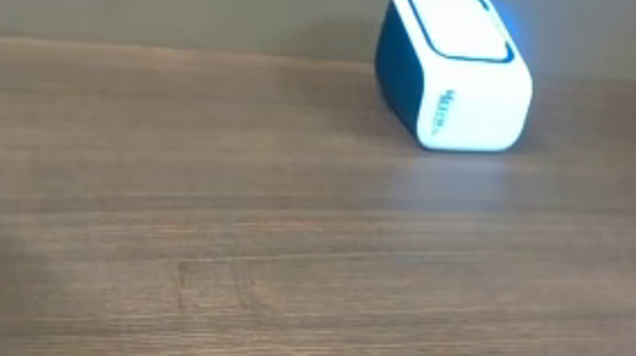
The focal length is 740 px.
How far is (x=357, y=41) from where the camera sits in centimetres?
65.7

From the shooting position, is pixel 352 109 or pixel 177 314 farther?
pixel 352 109

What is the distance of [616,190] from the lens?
1.823ft

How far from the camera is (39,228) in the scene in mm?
372

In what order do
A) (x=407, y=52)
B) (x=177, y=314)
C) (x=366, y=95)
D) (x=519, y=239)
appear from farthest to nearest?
(x=366, y=95) > (x=407, y=52) > (x=519, y=239) > (x=177, y=314)

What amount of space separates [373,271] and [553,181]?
0.662 ft

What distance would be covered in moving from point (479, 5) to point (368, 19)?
10.1 centimetres

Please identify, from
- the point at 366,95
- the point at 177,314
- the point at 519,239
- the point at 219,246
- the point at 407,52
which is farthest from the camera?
the point at 366,95

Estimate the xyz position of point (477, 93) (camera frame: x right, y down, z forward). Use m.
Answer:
(0.111, -0.059, 0.530)

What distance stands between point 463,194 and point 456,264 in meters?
0.083

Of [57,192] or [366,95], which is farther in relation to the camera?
[366,95]

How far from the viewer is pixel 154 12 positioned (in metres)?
0.592

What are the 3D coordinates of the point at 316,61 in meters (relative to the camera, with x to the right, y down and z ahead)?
(-0.002, -0.101, 0.643)

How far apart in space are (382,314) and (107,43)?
343 mm

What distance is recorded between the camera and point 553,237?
0.479 meters

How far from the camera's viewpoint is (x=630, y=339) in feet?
1.334

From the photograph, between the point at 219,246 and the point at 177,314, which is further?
the point at 219,246

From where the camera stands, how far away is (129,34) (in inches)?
23.48

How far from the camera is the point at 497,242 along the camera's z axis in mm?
459

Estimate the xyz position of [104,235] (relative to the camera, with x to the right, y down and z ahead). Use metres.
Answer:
(-0.114, 0.031, 0.381)

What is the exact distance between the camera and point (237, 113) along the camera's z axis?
20.86 inches

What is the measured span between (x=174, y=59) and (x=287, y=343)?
0.316m

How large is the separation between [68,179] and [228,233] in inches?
3.94
